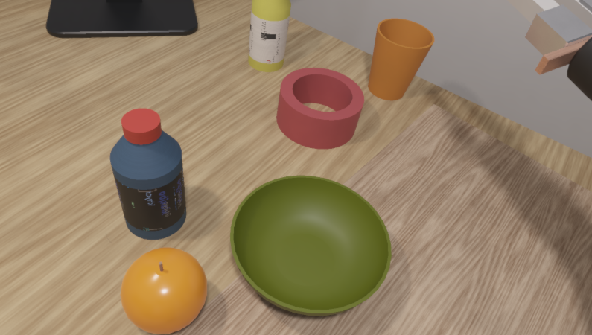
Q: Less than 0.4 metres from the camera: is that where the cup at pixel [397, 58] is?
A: No.
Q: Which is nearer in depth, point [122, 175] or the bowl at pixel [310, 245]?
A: The closer one is point [122, 175].
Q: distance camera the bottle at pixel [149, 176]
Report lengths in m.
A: Close to 0.354 metres.
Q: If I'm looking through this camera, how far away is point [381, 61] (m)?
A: The camera is 0.585 metres from point [381, 61].
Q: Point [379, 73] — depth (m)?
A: 0.600 metres from the camera.
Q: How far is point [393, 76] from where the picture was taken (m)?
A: About 0.591 metres.
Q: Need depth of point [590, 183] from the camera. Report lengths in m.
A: It's roughly 0.562 metres from the lens.
